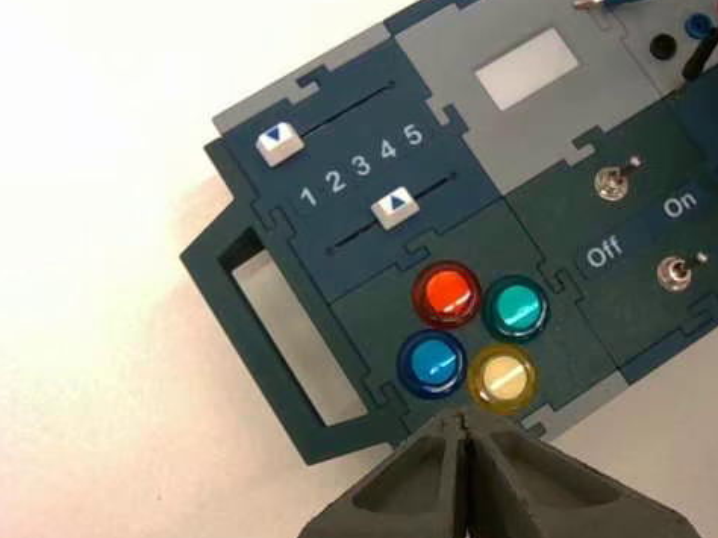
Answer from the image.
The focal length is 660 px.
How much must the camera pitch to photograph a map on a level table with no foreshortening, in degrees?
12°

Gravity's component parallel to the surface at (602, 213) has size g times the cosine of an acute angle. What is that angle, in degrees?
89°

